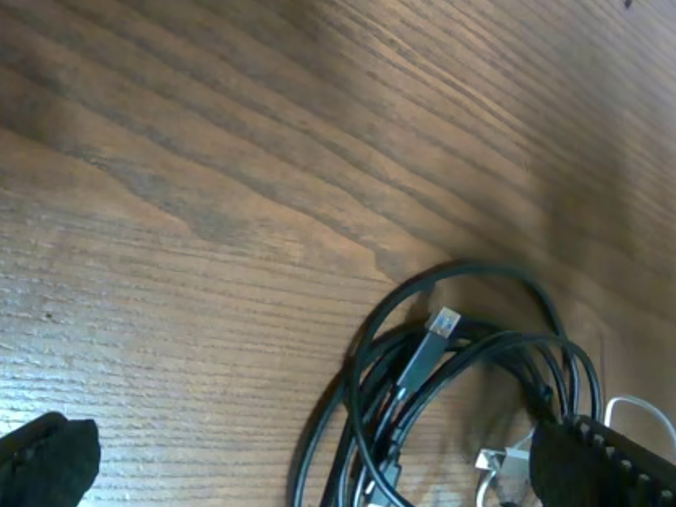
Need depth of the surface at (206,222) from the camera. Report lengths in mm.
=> 179 mm
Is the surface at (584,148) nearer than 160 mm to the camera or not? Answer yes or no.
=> no
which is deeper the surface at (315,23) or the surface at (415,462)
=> the surface at (415,462)
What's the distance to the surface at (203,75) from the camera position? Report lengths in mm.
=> 170 mm
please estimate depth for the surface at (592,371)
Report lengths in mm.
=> 305 mm
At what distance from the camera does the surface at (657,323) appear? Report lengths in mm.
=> 371 mm
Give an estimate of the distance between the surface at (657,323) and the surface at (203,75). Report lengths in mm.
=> 349 mm
